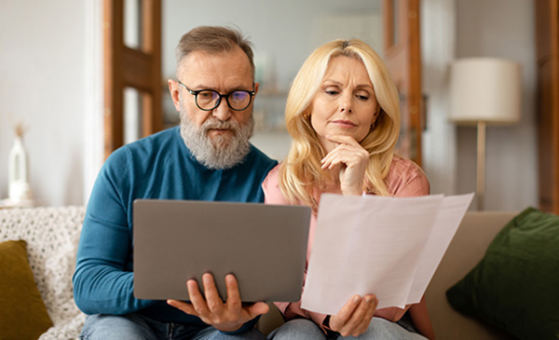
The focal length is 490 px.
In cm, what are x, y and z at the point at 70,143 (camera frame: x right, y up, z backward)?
(-137, 17, -322)

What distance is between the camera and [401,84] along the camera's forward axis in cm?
300

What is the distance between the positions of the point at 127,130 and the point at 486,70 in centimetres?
233

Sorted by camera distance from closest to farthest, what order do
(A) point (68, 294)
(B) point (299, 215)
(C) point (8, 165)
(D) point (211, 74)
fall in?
(B) point (299, 215) → (D) point (211, 74) → (A) point (68, 294) → (C) point (8, 165)

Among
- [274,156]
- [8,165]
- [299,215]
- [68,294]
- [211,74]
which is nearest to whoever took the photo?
[299,215]

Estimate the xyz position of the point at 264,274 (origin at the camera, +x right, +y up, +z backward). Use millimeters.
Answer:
(-29, -195, -914)

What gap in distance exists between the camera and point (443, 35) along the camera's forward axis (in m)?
3.47

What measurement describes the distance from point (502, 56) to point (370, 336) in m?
3.33

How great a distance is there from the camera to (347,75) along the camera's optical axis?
4.07ft

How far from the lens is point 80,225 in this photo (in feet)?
5.27

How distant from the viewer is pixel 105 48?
96.4 inches

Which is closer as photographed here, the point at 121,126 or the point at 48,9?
the point at 121,126

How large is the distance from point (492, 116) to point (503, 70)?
309mm

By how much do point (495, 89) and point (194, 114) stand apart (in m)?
2.51

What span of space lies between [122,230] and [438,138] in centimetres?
274

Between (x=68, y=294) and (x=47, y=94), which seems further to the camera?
(x=47, y=94)

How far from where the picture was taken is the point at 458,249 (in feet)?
5.27

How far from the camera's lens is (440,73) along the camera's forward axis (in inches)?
135

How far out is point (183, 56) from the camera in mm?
1338

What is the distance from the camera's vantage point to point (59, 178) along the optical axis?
10.5 ft

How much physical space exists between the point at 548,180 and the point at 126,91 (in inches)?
114

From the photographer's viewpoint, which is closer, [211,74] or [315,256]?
[315,256]

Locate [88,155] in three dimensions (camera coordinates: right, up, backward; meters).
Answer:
(-1.23, 0.10, -3.16)
